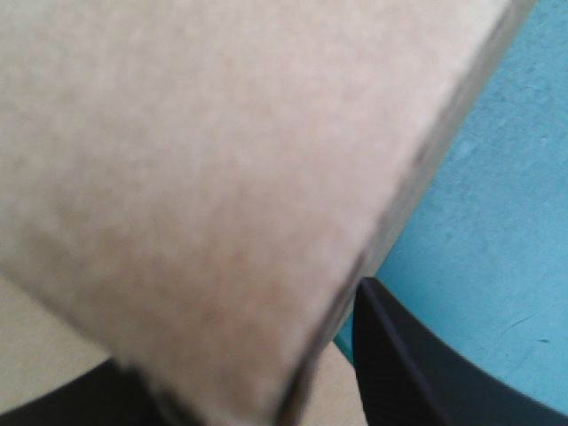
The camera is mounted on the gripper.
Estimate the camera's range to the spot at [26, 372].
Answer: 264 mm
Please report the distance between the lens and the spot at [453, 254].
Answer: 221 mm
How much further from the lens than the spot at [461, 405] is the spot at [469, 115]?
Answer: 162 mm
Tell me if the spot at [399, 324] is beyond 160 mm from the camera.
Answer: no
